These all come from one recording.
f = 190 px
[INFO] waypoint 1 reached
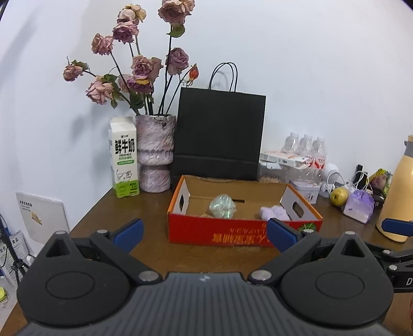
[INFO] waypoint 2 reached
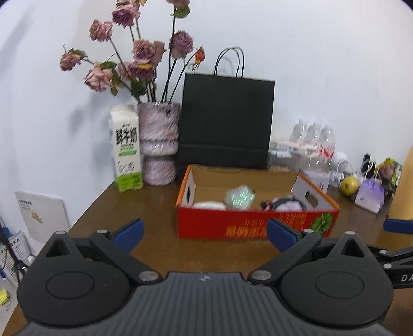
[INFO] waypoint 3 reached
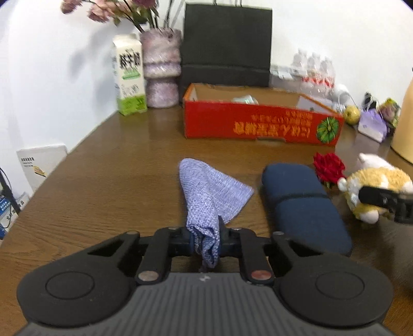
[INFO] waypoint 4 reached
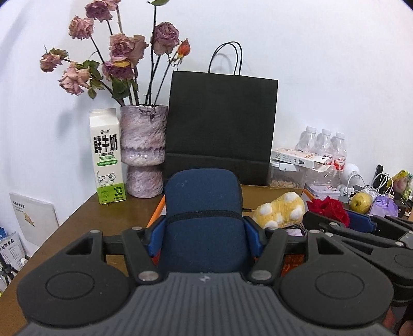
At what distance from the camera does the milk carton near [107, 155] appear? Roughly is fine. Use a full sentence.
Looking through the camera, the milk carton near [107, 155] is about 41 cm away.
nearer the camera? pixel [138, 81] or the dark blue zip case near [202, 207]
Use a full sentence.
In the depth comparison of pixel [138, 81] and the dark blue zip case near [202, 207], the closer one is the dark blue zip case near [202, 207].
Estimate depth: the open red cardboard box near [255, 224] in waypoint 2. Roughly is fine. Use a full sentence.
By my estimate, the open red cardboard box near [255, 224] in waypoint 2 is 32 cm from the camera.
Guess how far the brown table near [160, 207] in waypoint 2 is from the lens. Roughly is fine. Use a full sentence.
Measured from the camera, the brown table near [160, 207] in waypoint 2 is 45 cm away.
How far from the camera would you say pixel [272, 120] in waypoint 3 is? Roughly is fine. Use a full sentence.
The depth of pixel [272, 120] in waypoint 3 is 32 cm.
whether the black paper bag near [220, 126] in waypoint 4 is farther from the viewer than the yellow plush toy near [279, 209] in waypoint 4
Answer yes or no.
Yes.
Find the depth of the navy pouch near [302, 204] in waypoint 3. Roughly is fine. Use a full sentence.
The estimated depth of the navy pouch near [302, 204] in waypoint 3 from the camera is 16 cm.
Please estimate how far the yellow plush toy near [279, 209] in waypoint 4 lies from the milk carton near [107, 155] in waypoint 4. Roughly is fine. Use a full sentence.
The actual distance between the yellow plush toy near [279, 209] in waypoint 4 and the milk carton near [107, 155] in waypoint 4 is close to 39 cm.
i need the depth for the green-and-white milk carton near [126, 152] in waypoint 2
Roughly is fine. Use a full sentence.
Along the camera's viewing axis, the green-and-white milk carton near [126, 152] in waypoint 2 is 48 cm out.
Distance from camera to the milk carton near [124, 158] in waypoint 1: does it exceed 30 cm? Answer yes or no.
Yes.
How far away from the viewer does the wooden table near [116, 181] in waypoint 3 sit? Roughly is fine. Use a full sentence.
From where the picture was taken, the wooden table near [116, 181] in waypoint 3 is about 24 cm away.
